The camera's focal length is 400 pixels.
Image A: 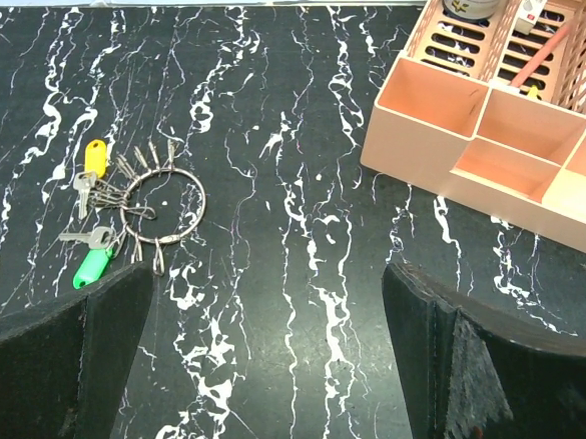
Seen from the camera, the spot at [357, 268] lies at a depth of 35.7 cm.
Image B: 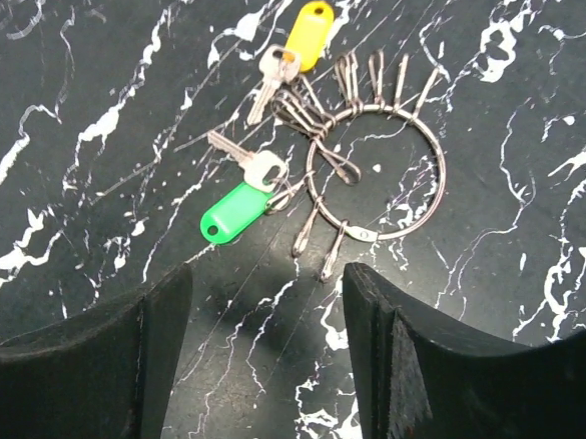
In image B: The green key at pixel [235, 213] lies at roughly 22.7 cm from the camera.
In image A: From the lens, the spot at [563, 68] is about 43.4 cm away.
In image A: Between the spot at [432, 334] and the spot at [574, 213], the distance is 33.5 cm.
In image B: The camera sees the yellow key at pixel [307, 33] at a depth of 24.6 cm.
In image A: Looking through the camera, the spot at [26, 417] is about 7.6 cm away.
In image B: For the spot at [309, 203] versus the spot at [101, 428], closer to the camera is the spot at [101, 428].
